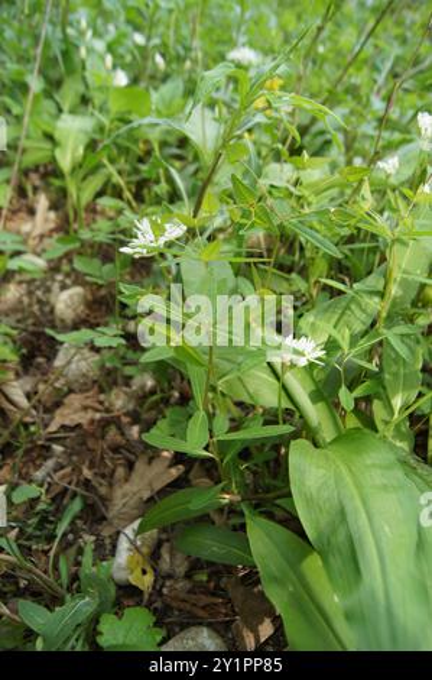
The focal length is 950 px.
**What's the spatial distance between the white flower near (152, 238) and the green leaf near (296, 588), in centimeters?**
25.5

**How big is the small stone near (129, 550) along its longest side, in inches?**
2.0

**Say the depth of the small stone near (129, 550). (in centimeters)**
73.1

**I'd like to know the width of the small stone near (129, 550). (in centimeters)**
2.6

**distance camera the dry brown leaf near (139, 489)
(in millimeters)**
774

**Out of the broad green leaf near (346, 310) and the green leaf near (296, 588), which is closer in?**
green leaf

